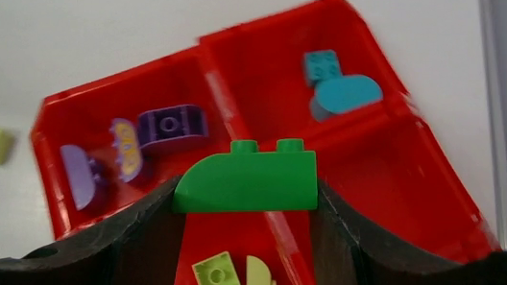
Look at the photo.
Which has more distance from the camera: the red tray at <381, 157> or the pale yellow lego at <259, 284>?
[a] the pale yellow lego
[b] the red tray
[b]
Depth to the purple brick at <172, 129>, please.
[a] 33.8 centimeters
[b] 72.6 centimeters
[a]
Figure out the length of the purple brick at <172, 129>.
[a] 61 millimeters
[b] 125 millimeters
[a]
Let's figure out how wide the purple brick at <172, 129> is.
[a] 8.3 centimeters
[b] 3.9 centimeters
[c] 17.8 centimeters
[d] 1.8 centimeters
[b]
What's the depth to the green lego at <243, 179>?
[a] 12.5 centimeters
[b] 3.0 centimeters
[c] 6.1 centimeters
[a]
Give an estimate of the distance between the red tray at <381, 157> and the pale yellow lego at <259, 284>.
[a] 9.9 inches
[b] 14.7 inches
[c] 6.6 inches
[c]
